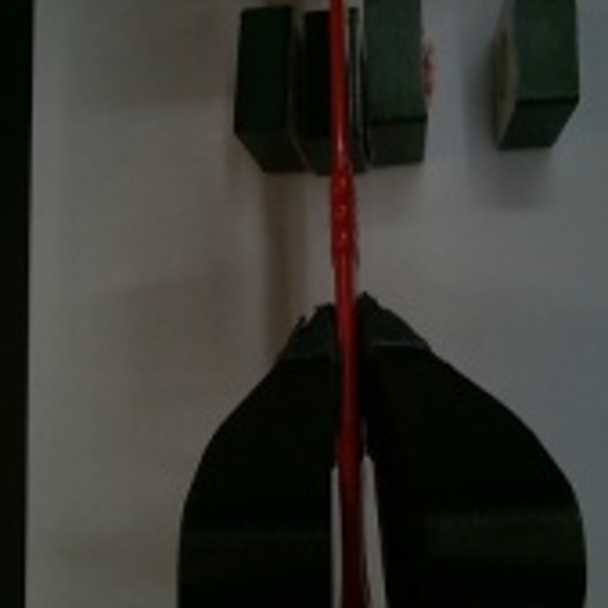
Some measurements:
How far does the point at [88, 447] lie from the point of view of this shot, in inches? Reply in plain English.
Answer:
The camera sees the point at [88, 447] at a depth of 9.5 in.
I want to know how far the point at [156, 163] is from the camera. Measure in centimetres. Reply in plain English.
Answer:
The distance between the lens and the point at [156, 163] is 25.4 cm.
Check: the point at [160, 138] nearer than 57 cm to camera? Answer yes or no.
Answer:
Yes
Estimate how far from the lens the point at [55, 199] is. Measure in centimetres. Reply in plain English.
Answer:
Measured from the camera, the point at [55, 199] is 26.0 cm away.
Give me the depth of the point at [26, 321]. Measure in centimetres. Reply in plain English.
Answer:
The camera sees the point at [26, 321] at a depth of 25.3 cm.
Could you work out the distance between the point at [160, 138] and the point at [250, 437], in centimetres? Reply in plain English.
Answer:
The vector from the point at [160, 138] to the point at [250, 437] has a length of 18.8 cm.
